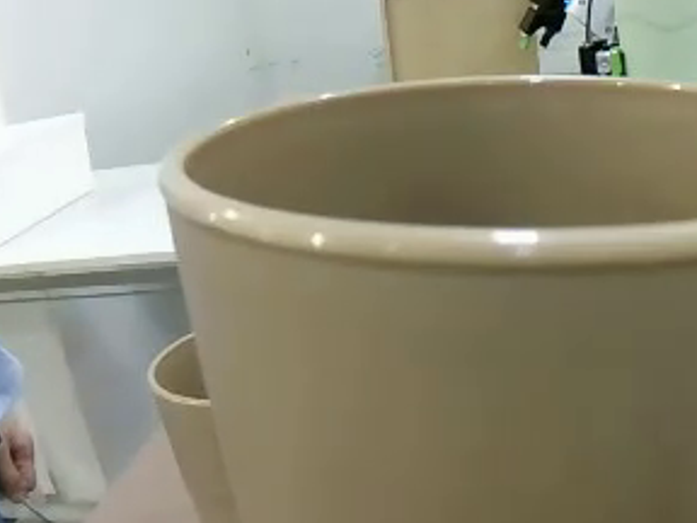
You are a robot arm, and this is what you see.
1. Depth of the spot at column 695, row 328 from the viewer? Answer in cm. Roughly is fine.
Its depth is about 6 cm.
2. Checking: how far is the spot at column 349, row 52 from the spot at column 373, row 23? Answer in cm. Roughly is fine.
Approximately 16 cm.
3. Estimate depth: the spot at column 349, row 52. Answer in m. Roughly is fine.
About 3.54 m.
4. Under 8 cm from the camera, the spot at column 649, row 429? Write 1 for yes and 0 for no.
1
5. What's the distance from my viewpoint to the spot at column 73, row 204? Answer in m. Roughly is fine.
1.54 m.
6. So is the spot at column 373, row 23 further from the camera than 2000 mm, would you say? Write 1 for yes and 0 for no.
1
